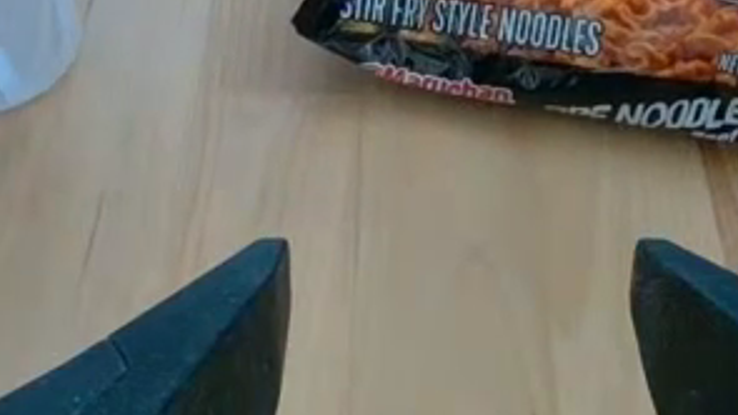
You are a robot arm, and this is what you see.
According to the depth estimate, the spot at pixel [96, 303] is 20 cm from the camera.
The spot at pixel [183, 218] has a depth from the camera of 21 cm.
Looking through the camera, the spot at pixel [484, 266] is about 21 cm away.
